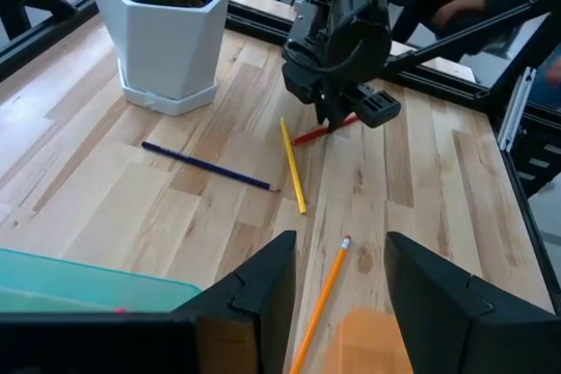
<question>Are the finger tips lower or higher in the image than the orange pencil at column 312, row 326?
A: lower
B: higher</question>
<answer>B</answer>
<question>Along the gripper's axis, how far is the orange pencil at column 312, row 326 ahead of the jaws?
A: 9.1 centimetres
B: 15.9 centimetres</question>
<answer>B</answer>
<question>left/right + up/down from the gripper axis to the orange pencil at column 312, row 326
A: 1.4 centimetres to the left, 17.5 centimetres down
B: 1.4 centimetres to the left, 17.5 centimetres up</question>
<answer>A</answer>
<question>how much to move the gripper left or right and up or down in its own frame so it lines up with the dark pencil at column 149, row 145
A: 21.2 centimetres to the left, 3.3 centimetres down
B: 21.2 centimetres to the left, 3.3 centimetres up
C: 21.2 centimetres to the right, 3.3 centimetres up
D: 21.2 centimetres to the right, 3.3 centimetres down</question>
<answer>A</answer>
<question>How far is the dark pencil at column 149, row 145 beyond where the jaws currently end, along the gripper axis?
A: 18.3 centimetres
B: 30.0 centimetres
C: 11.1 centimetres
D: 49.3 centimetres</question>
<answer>B</answer>
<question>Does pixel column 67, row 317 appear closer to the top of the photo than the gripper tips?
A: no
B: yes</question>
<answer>A</answer>
